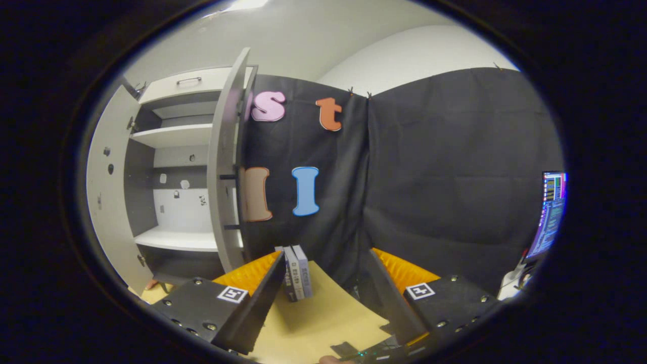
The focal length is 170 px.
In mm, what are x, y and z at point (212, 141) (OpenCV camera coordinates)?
(-177, -79, 202)

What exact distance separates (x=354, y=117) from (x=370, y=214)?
0.79m

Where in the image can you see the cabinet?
(172, 167)

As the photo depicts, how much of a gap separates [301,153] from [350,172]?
0.34 metres

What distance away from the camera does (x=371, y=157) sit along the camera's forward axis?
1081 millimetres

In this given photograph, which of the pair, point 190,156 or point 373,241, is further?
point 373,241

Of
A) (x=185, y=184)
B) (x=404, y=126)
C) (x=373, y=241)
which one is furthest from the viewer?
(x=373, y=241)

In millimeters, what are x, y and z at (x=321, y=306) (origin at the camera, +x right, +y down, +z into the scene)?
(-8, 586, 505)

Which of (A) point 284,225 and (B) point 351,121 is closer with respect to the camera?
(A) point 284,225

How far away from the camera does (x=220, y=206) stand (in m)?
0.23

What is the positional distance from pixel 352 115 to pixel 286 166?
0.64 meters

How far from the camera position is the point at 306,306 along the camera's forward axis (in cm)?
50.8

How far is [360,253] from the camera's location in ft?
3.75

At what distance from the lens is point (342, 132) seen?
40.23 inches

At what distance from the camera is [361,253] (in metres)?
1.13

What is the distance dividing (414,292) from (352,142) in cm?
105.9

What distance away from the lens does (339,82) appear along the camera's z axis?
1.74 m

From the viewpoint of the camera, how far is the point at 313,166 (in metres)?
0.94
